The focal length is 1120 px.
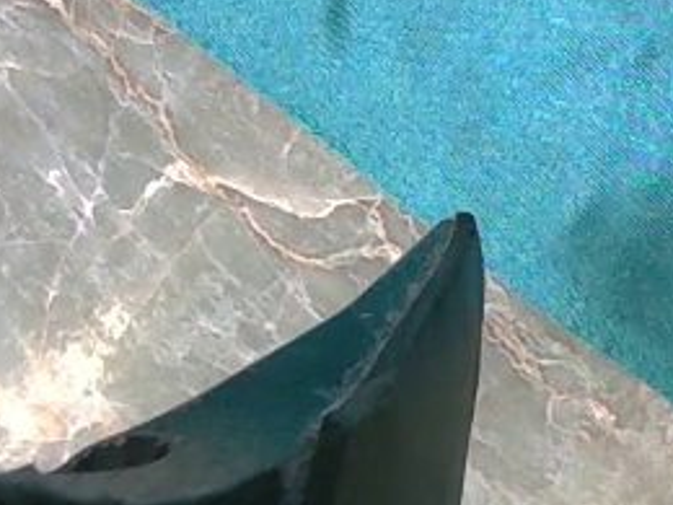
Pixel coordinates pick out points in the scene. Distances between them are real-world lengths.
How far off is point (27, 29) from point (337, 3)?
0.064 m

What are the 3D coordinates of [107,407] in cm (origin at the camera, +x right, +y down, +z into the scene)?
(-4.0, 2.8, 22.9)

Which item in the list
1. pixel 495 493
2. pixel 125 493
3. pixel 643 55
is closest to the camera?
pixel 125 493

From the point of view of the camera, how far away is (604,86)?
16.8 cm

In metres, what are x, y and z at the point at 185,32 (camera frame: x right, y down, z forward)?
(-0.025, -0.038, 0.201)

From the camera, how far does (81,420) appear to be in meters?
0.232

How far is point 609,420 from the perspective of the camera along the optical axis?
182mm

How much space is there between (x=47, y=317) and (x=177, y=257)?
0.103ft

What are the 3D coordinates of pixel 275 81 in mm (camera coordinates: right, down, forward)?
(-9, -29, 195)

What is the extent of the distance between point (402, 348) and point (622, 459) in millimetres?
94

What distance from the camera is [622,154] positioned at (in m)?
0.169

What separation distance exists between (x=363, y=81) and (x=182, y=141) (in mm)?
38

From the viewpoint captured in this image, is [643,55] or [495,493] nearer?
[643,55]

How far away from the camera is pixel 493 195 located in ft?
0.593

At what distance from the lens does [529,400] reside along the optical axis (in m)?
0.188

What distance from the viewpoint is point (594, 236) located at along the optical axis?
174 mm

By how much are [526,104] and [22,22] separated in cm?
9.8

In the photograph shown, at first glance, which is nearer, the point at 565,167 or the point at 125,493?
the point at 125,493

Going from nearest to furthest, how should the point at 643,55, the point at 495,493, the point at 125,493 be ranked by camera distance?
the point at 125,493
the point at 643,55
the point at 495,493

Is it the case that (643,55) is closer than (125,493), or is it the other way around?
(125,493)

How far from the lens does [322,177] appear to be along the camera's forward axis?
0.646 ft

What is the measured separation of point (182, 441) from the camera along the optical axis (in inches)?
3.29
